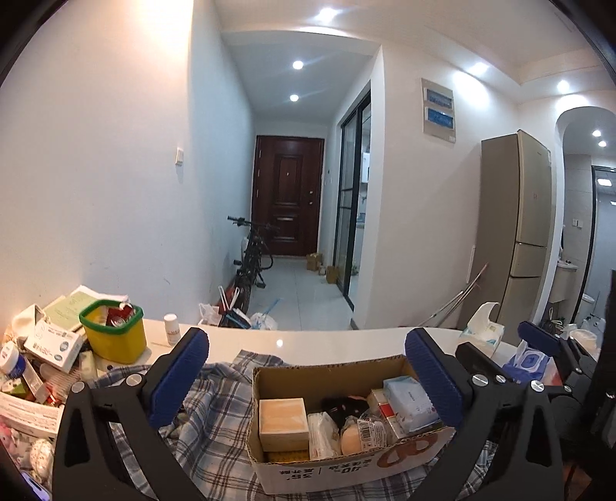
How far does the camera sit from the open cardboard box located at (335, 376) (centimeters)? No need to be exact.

About 27 cm

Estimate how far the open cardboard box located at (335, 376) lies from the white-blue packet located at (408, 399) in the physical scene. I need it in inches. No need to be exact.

About 4 in

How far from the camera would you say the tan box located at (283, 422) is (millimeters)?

About 203 mm

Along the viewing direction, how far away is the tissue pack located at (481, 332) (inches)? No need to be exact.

About 16 in

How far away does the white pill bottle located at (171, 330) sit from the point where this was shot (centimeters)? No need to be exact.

About 42 cm

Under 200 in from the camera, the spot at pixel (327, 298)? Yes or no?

Yes

